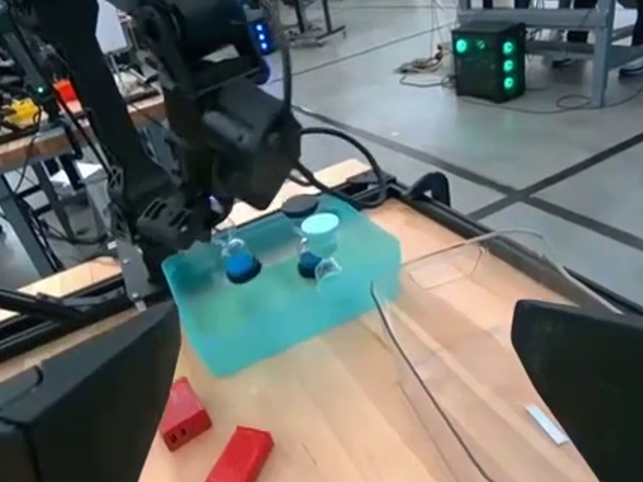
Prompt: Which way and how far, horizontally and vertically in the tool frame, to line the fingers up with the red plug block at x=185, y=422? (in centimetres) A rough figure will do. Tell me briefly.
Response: Shift 12 centimetres to the left and 26 centimetres down.

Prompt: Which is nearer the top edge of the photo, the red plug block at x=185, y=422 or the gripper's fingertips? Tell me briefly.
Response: The gripper's fingertips are nearer the top of the photo than the red plug block at x=185, y=422.

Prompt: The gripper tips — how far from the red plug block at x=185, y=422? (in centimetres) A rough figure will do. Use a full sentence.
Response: The straight-line distance between the gripper tips and the red plug block at x=185, y=422 is 39 centimetres.

